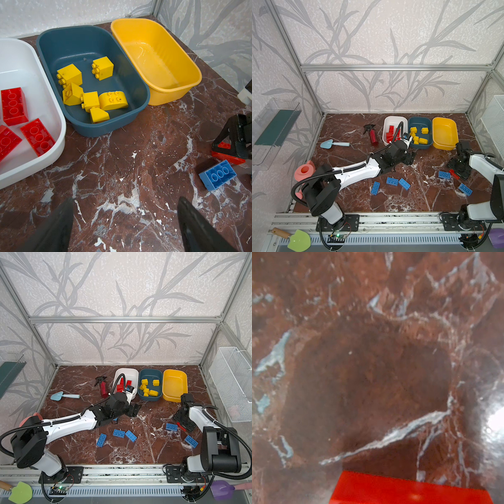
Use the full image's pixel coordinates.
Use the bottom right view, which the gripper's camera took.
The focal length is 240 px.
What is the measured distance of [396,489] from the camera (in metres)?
0.093

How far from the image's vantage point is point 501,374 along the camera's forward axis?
0.288 feet

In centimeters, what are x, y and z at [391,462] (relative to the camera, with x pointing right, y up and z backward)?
(0.6, -3.4, -10.0)

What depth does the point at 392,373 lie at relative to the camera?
0.305ft

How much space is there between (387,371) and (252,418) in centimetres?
5.9

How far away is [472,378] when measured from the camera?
8.9cm

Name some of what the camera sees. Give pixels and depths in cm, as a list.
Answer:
- red brick [411, 497]: 8.9 cm

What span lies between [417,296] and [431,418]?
43 millimetres

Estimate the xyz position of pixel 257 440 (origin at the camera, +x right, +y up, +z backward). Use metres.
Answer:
(-0.051, -0.026, -0.106)

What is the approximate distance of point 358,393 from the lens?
9.6 centimetres

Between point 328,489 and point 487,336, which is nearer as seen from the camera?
point 487,336

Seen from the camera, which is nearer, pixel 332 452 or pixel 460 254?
pixel 460 254

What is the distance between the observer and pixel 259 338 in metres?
0.097

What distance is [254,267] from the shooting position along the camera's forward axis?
0.092 metres

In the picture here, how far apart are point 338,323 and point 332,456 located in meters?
0.052

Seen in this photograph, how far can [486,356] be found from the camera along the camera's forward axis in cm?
8.7

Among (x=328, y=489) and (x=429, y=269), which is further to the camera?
(x=328, y=489)

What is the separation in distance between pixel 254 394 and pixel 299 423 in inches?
0.81
